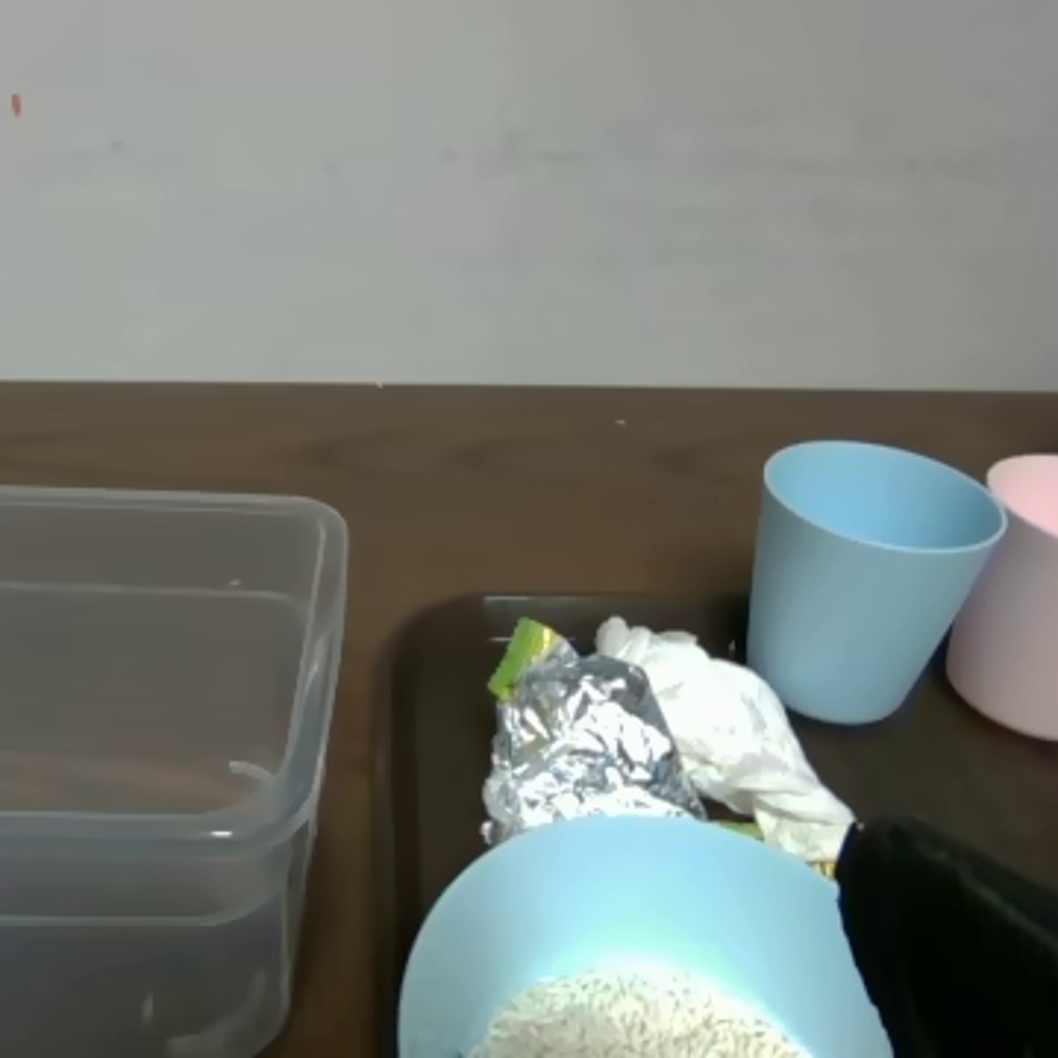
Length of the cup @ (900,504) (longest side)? about 100 millimeters
